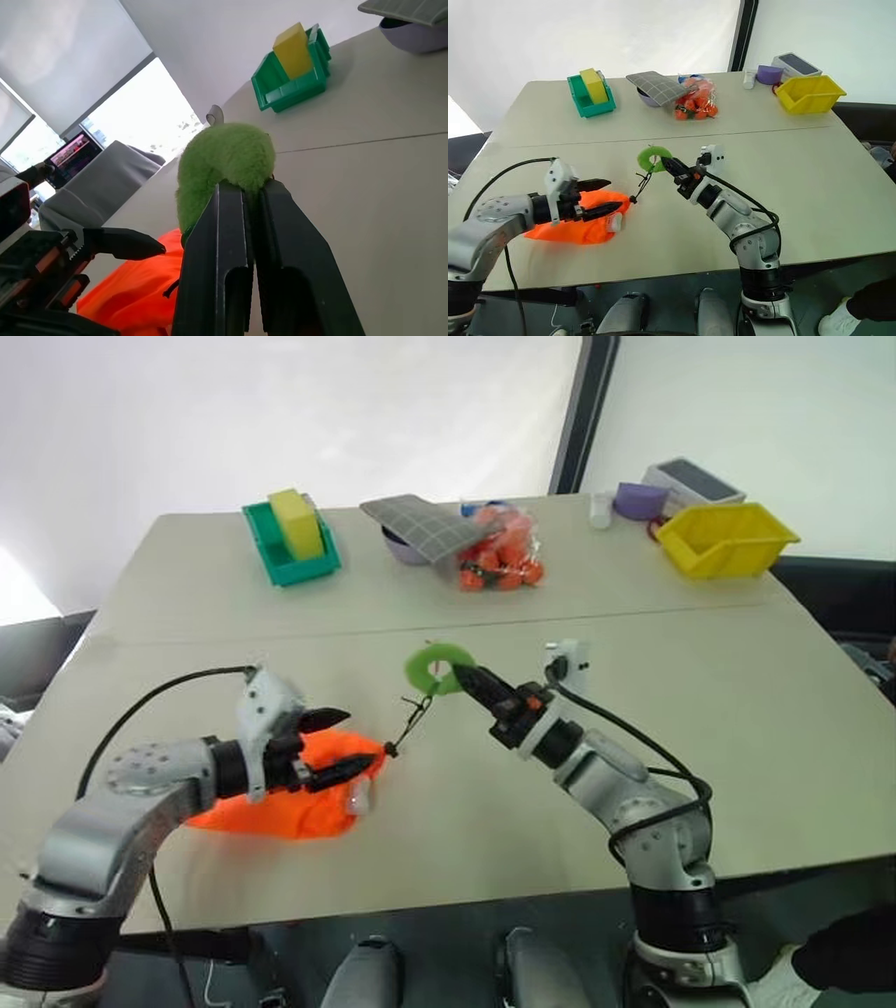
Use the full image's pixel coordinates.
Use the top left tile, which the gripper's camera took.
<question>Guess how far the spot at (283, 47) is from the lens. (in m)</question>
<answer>0.475 meters.</answer>
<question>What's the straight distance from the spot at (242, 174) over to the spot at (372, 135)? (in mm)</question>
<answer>248 millimeters.</answer>
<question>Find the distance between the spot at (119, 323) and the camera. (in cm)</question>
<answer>21.2 centimeters.</answer>
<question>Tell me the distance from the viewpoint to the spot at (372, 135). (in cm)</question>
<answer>27.9 centimeters.</answer>
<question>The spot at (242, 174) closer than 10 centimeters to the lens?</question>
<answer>Yep.</answer>
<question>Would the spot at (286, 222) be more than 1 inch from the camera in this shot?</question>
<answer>Yep.</answer>
